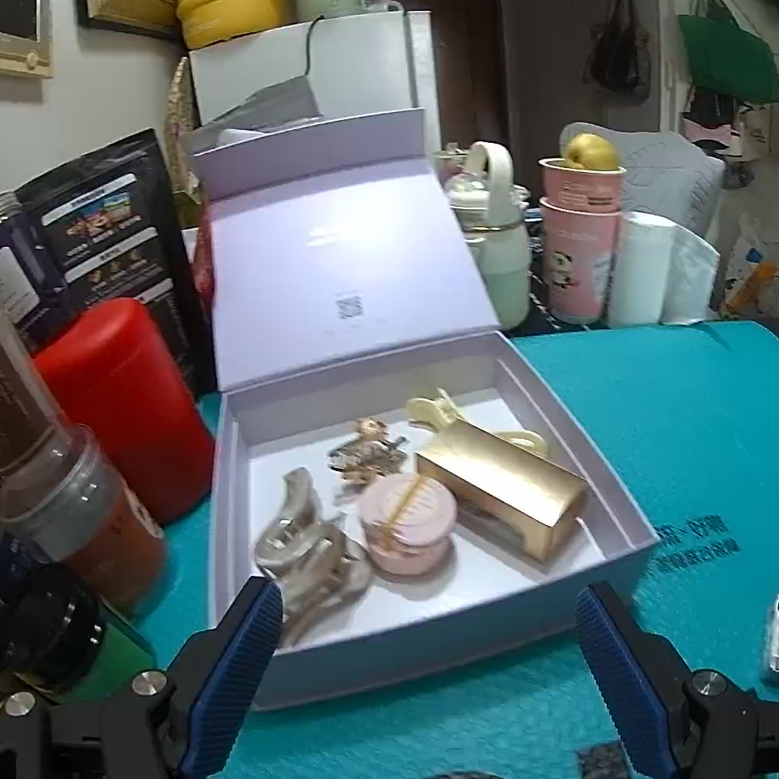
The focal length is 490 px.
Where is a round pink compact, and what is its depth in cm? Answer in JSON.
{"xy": [406, 526], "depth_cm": 26.3}
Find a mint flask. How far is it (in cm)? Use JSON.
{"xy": [496, 254], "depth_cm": 42.1}
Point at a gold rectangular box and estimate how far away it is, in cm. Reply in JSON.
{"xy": [505, 497], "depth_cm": 26.8}
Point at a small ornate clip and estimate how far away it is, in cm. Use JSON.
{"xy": [366, 446], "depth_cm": 32.4}
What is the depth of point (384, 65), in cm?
76.0
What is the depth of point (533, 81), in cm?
253.1
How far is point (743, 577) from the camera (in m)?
0.252
